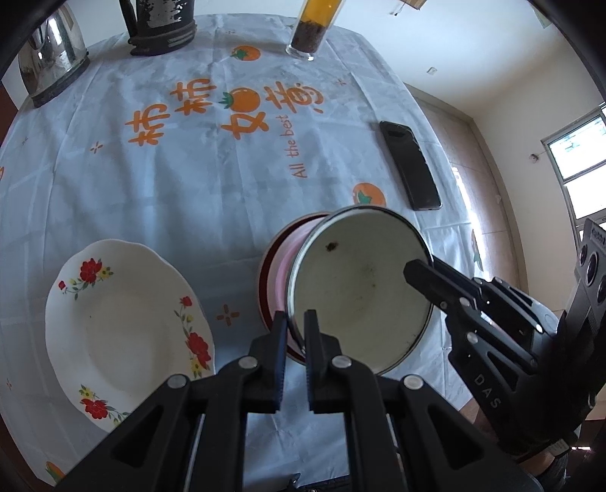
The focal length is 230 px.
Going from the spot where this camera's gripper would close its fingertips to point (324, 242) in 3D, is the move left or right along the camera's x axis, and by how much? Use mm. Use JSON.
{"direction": "right", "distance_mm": 20}

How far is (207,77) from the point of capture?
0.25m

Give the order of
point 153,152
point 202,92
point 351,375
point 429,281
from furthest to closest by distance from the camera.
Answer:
point 202,92, point 153,152, point 429,281, point 351,375

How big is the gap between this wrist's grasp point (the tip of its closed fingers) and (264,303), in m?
0.04

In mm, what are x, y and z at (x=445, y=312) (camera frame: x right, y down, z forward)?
(88, 32, 114)

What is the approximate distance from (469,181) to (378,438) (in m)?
2.59

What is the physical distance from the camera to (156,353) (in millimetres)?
166

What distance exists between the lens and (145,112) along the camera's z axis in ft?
0.70

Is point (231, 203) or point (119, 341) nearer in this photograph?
point (119, 341)

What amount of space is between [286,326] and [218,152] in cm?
21.4

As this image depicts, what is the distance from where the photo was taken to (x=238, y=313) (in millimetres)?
209

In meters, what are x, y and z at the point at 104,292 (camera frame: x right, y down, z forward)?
(-0.175, 0.031, 0.156)

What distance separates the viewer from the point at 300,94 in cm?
28.5

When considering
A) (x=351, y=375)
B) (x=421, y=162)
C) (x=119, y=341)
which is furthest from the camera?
(x=421, y=162)

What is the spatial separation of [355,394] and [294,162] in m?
0.25

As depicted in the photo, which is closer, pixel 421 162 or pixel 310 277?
pixel 310 277

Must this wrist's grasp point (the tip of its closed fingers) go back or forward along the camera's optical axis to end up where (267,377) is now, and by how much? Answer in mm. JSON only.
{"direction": "back", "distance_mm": 57}

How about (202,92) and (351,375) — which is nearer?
(351,375)

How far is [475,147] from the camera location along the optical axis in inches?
81.03

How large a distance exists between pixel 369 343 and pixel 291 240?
0.318 feet

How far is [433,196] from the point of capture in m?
0.31

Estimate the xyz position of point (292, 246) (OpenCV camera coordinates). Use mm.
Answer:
(-3, -9, 166)

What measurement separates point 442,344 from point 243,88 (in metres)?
0.47

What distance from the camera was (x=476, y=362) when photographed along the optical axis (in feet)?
0.24

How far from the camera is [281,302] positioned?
6.19 inches

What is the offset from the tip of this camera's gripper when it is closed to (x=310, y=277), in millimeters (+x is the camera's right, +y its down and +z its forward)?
(10, -21, 34)

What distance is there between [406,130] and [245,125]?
27.6cm
